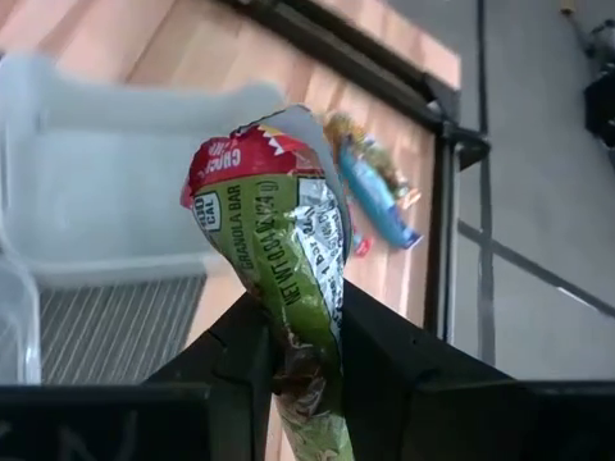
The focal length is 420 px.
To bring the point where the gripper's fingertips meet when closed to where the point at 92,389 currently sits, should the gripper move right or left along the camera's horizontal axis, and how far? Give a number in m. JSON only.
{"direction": "left", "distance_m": 0.019}

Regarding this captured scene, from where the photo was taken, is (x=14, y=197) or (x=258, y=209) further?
(x=14, y=197)

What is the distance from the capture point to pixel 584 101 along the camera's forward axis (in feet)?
10.044

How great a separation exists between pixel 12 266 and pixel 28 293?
0.016m

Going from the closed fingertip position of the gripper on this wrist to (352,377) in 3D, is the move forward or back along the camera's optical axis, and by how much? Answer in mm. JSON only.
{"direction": "back", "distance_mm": 23}

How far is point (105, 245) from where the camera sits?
295 mm

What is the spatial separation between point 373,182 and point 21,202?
1.017 ft

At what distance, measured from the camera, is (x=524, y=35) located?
297.9 cm

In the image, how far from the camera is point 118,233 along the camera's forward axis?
11.93 inches

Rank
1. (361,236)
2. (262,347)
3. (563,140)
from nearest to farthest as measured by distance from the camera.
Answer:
(262,347) → (361,236) → (563,140)

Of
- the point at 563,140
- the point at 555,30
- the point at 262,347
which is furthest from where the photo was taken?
the point at 555,30

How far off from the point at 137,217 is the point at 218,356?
0.279 meters

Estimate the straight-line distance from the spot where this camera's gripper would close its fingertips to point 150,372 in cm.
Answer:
22.3

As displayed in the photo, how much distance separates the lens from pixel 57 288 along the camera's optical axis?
27.1 cm

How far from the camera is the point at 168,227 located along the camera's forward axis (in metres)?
0.326

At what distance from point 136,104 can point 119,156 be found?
47mm

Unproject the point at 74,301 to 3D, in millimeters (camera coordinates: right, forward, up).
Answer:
(-161, 275, -49)

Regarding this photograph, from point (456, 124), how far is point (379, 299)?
0.267m

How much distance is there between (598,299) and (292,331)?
8.633 ft

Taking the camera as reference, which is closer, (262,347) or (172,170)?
(262,347)

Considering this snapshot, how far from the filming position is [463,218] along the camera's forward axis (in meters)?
1.910

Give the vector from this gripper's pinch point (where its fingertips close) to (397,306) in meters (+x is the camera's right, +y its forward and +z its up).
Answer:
(0.089, 0.317, -0.058)

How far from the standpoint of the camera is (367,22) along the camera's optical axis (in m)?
0.569

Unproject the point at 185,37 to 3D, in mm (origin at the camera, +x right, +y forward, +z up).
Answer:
(-123, 407, 193)

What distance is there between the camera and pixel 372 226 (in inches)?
17.60

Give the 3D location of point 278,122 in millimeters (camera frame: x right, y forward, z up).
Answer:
(-6, 90, 23)

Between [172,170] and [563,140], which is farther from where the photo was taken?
[563,140]
